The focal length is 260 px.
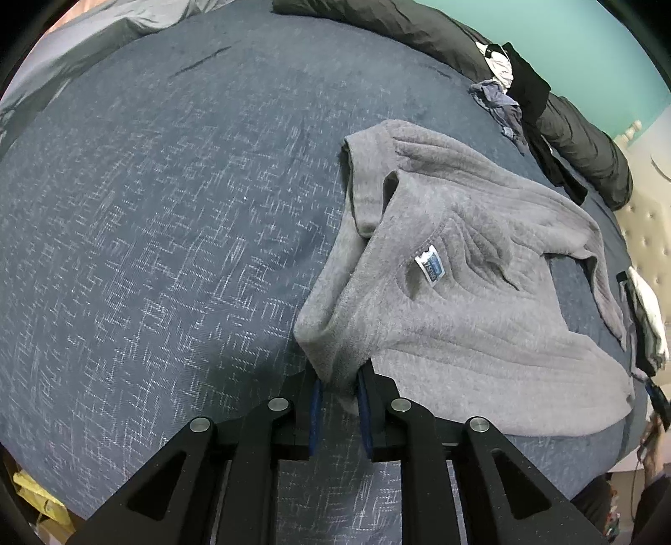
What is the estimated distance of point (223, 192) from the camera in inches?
7.37

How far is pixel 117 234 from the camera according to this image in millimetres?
144

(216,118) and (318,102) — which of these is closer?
(216,118)

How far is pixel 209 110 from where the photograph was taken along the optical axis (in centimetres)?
21.8

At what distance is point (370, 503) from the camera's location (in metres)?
0.13

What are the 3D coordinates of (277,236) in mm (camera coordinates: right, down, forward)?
(-44, -36, 189)

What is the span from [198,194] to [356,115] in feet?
0.75

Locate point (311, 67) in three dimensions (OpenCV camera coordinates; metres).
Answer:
(-0.042, -0.369, 0.320)

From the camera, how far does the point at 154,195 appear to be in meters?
0.17

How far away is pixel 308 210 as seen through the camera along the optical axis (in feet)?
0.67

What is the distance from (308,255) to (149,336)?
12.8 centimetres

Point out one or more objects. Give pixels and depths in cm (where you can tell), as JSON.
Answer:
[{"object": "dark rolled duvet", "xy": [419, 29]}, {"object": "dark blue bedspread", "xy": [167, 209], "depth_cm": 16.6}, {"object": "grey knit sweater", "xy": [461, 302]}]

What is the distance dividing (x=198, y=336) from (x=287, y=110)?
264 millimetres

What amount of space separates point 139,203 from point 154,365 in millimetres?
131

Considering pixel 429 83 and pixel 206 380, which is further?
pixel 429 83

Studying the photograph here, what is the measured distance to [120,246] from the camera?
0.466 ft

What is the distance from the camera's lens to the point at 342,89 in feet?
1.00

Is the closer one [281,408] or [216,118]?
[281,408]
